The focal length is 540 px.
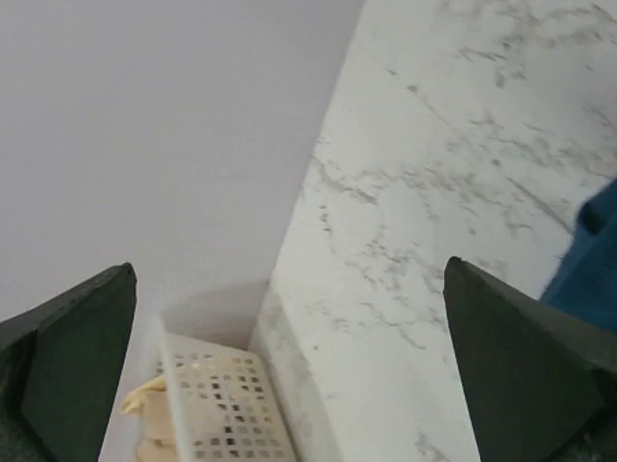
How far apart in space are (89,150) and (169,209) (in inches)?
3.22

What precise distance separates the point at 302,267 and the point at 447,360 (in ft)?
0.609

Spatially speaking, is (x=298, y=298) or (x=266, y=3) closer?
(x=266, y=3)

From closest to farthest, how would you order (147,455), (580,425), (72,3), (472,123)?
(580,425) → (472,123) → (72,3) → (147,455)

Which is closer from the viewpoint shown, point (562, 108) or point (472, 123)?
point (562, 108)

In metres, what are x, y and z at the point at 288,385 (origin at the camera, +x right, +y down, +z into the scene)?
(-0.018, 0.134, 0.477)

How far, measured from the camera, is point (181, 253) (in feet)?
1.516

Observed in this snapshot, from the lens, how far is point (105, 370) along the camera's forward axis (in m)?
0.126

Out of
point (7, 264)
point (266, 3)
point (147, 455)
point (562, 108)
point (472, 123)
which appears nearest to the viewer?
point (562, 108)

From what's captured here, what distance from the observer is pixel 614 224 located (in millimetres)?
191

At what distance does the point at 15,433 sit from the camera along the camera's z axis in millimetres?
86

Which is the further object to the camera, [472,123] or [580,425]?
[472,123]

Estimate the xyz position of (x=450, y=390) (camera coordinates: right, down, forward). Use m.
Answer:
(0.074, 0.084, 0.290)

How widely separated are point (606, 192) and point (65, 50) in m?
0.300

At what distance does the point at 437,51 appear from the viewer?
0.297 meters

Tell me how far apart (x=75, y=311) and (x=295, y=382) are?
1.232 feet

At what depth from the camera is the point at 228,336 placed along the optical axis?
55.2 cm

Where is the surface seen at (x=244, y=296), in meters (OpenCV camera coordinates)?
(-0.062, 0.063, 0.523)

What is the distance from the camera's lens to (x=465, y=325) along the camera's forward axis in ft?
0.440

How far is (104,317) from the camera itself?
0.124 m

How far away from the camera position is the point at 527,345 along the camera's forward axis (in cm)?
9.9

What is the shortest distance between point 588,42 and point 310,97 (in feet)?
0.730

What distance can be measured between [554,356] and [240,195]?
0.370 metres
